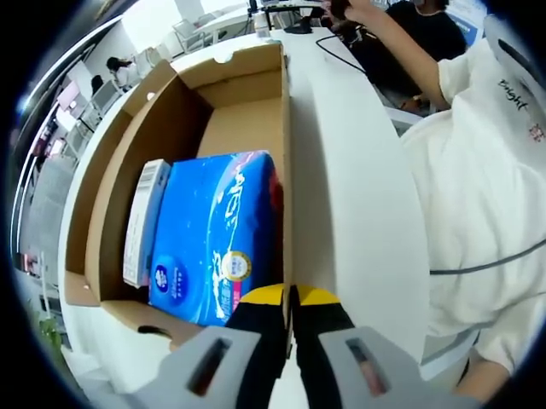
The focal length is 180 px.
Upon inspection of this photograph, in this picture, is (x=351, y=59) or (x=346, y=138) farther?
(x=351, y=59)

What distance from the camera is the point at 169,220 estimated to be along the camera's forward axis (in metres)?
0.124

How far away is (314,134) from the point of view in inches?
8.20

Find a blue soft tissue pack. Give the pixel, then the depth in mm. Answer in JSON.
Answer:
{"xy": [213, 234], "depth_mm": 113}

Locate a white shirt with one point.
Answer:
[485,170]

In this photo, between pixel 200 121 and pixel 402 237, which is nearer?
pixel 402 237

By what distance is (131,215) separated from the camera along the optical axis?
121 mm

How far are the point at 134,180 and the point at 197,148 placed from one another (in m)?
0.109

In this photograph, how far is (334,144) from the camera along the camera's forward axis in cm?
19.9

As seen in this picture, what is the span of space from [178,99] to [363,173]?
25.9 cm

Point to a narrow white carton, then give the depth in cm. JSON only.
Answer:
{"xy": [143, 221], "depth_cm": 11.7}

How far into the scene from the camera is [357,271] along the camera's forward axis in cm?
14.9

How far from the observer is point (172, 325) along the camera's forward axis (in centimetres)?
8.5

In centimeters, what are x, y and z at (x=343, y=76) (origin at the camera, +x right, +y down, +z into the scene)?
(10.9, -24.1, 25.5)

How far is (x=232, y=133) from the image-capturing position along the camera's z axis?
22.0cm

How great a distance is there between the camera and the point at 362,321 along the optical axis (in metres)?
0.130

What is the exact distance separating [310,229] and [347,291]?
0.226 ft

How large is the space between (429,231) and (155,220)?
27.4 cm

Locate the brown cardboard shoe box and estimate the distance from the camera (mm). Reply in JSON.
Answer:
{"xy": [247, 65], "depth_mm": 176}

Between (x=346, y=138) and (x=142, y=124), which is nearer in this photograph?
(x=142, y=124)

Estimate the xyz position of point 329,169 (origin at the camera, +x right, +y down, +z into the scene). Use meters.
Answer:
(0.049, -0.041, 0.188)
